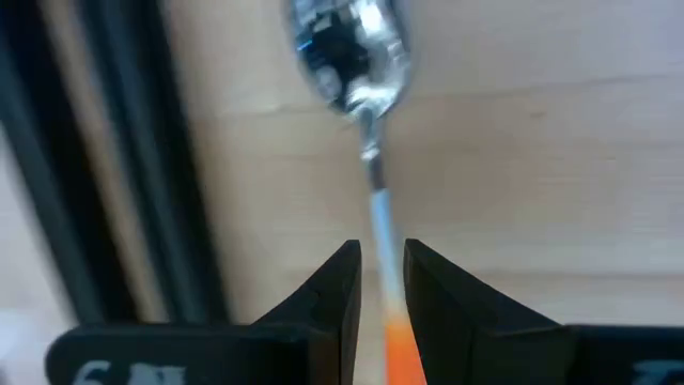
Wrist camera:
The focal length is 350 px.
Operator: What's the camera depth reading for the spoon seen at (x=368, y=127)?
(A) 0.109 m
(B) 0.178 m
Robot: (A)
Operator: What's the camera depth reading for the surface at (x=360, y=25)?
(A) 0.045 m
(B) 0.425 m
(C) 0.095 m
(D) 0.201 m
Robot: (C)
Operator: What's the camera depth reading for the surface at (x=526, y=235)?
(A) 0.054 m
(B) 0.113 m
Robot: (B)
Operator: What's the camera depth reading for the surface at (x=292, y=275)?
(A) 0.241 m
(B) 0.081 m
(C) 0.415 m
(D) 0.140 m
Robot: (D)
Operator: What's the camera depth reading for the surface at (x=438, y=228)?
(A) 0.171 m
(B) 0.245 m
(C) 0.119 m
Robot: (C)
